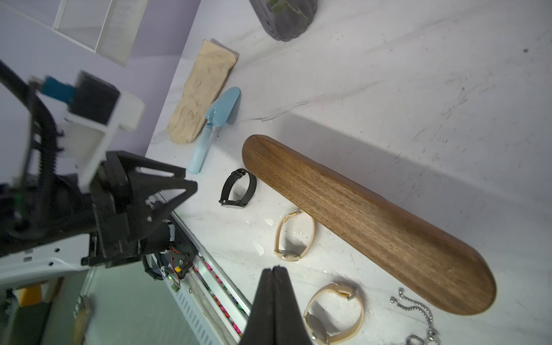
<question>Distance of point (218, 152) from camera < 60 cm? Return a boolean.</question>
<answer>True</answer>
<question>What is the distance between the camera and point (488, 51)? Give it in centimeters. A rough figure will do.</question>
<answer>21 cm</answer>
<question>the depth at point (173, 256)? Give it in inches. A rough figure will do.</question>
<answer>17 in</answer>
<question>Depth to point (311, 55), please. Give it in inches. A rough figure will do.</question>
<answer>13 in</answer>
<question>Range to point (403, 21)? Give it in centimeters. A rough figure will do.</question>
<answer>26 cm</answer>
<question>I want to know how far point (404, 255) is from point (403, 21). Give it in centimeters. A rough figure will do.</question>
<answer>28 cm</answer>
